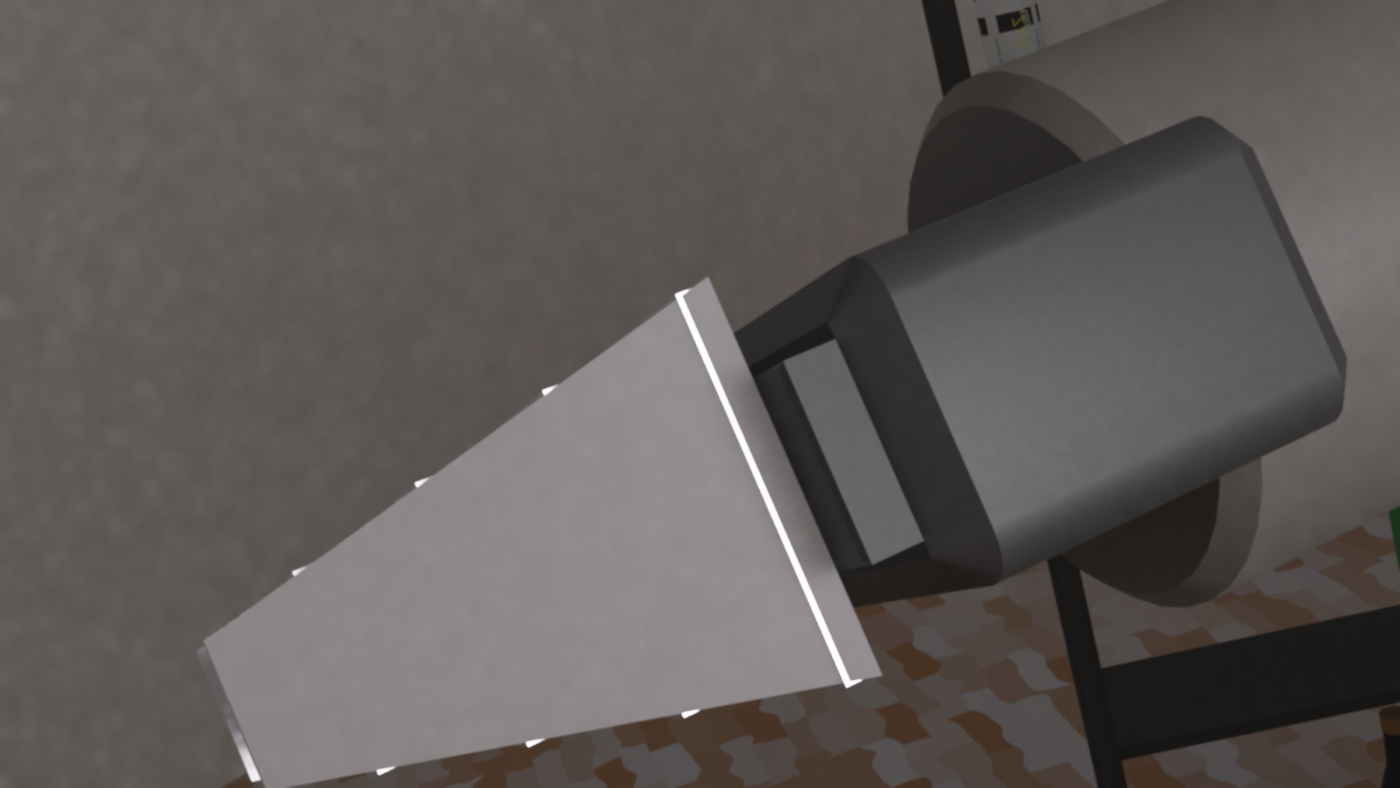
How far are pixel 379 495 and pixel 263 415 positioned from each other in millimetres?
262

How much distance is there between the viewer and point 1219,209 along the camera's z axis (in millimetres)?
171

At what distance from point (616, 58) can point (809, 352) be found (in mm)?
3599

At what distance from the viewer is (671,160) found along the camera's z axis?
379.6 cm

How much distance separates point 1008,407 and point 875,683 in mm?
2830

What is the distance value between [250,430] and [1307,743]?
172.5 cm

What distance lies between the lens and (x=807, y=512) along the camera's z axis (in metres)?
0.168

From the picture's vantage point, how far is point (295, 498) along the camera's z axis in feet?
10.787

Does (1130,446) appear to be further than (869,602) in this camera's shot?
No

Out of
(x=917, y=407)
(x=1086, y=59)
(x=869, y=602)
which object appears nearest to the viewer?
(x=917, y=407)

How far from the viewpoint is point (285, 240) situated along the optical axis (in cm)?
326.4

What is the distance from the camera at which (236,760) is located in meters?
3.230

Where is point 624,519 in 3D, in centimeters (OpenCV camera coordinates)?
(-0.7, 1.1, 17.2)

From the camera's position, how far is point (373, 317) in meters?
3.376

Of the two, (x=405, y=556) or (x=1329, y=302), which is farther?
(x=1329, y=302)

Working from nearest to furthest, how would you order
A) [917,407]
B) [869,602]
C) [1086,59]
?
[917,407] → [869,602] → [1086,59]

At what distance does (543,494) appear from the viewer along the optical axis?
0.568 ft

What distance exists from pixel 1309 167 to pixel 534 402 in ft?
0.283

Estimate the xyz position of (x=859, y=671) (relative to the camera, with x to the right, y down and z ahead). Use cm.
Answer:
(1.4, 2.4, 16.8)

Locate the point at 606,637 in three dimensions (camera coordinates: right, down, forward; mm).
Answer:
(-8, 21, 173)

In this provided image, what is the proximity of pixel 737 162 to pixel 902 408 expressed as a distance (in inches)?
148.48

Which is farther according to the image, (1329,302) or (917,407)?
(1329,302)

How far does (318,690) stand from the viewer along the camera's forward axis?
7.05 inches
